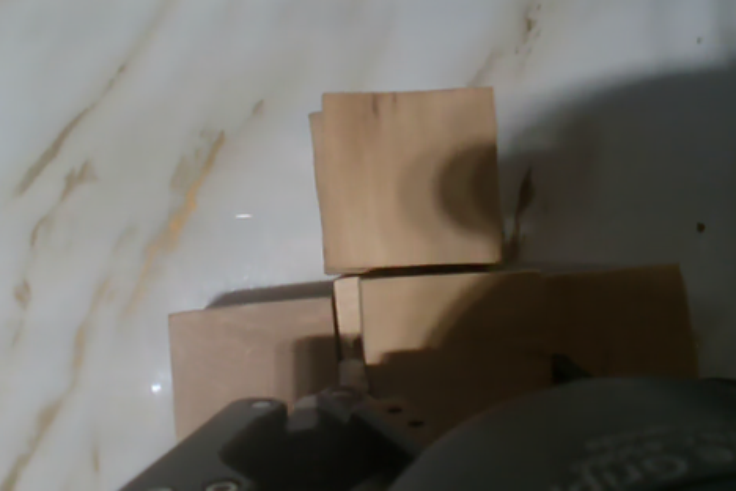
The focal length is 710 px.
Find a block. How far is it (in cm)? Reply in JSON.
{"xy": [404, 143], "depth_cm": 20.0}
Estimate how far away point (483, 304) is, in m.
0.20
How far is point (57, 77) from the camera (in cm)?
31.6
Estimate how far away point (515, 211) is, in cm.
30.5
